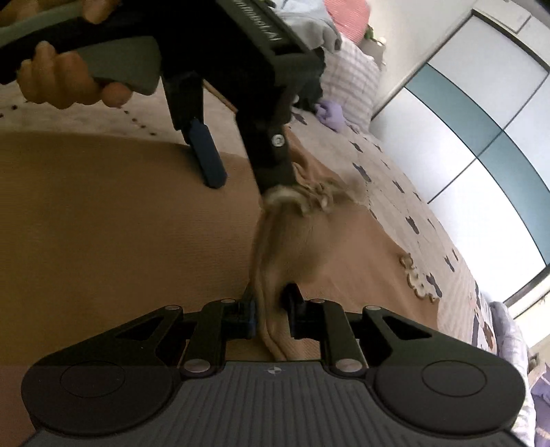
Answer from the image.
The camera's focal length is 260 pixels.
Is the striped pillow at (347, 76) further away from the camera than the point at (492, 259)? Answer: no
At what distance from the camera does the point at (458, 326) appear? Answer: 40.6 centimetres
Could you estimate how far the point at (245, 378) is from the camera? Answer: 5.2 centimetres
Is the point at (193, 142) further back in the scene than the point at (374, 129)? Answer: no
Between the point at (492, 259) and the striped pillow at (347, 76), what's the distance? Answer: 138.9 centimetres
How far does the camera sit from the point at (438, 70)? Answer: 134.6 centimetres
